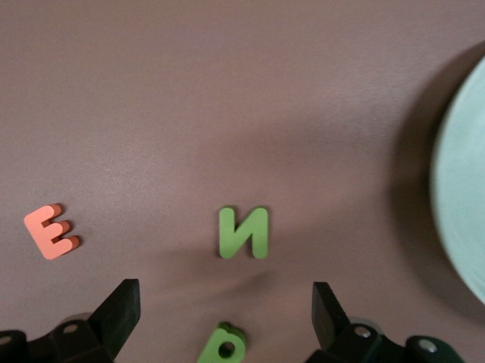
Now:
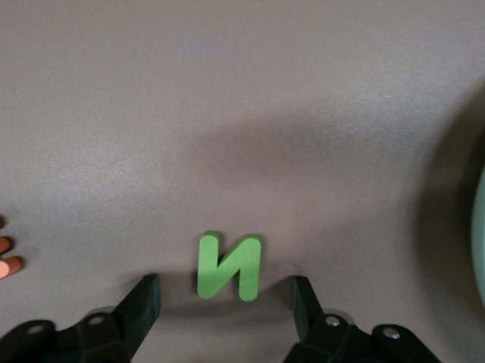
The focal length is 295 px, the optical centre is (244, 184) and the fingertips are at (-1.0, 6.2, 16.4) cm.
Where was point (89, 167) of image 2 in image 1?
[128, 161]
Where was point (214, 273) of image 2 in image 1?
[232, 238]
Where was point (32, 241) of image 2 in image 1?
[86, 223]
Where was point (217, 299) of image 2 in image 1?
[236, 257]
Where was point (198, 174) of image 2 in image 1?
[214, 161]
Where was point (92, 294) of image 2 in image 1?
[135, 262]
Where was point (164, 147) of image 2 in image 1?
[187, 142]
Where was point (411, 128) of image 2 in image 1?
[387, 125]
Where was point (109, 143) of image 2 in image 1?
[143, 141]
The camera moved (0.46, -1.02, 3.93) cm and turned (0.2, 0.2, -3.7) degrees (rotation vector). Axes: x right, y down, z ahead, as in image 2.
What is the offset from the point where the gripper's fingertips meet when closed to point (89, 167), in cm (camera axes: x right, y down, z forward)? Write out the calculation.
In image 1: (128, 161)
Lens distortion: small
Corrected for the turn = (128, 161) rotated by (-0.2, -0.2, 3.7) degrees = (129, 155)
Shift in x = 129 - 89 = 40 px
Pixels from centre = 129 - 244 = -115 px
Depth = (focal length * move right - pixels from centre * move ahead) / shift = (295 * 0.46 - (-115) * 3.93) / 40 = (135.7 - (-451.95)) / 40 = 587.65 / 40 = 14.7 cm
Right of the camera = (x - centre x) * depth / focal length = (89 - 244) * 14.7 / 295 = -7.7 cm
Down from the camera = (y - centre y) * depth / focal length = (167 - 184) * 14.7 / 295 = -0.8 cm
Offset = (right, down, depth) - fingertips = (-7.7, -0.8, 14.7) - (-1.0, 6.2, 16.4) = (-6.7, -7.0, -1.7) cm
Would the fingertips close on that exact spot? no
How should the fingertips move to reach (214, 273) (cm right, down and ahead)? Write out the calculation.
In image 1: (232, 238)
Lens distortion: small
Corrected for the turn = (232, 238) rotated by (-0.2, -0.2, 3.7) degrees = (227, 238)
Shift in y = 238 - 273 = -35 px
Pixels from centre = 238 - 184 = 54 px
Depth = (focal length * move down - pixels from centre * move ahead) / shift = (295 * (-1.02) - 54 * 3.93) / (-35) = (-300.9 - 212.22) / (-35) = -513.12 / (-35) = 14.7 cm
Right of the camera = (x - centre x) * depth / focal length = (214 - 244) * 14.7 / 295 = -1.5 cm
Down from the camera = (y - centre y) * depth / focal length = (273 - 184) * 14.7 / 295 = 4.4 cm
Offset = (right, down, depth) - fingertips = (-1.5, 4.4, 14.7) - (-1.0, 6.2, 16.4) = (-0.5, -1.8, -1.7) cm
Would the fingertips close on that exact spot? no
